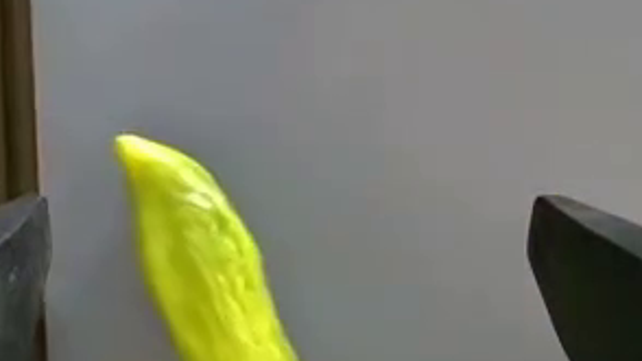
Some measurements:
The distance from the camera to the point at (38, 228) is 10cm.
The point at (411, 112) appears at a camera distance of 32cm.
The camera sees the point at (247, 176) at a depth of 32cm.
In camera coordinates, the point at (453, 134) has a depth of 32cm.
